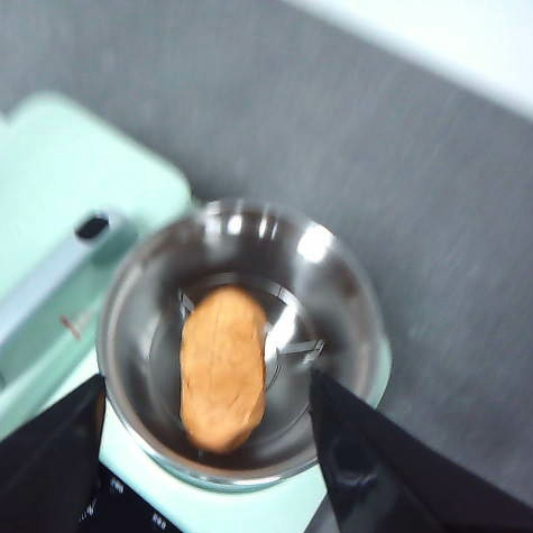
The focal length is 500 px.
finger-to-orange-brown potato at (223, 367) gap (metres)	0.151
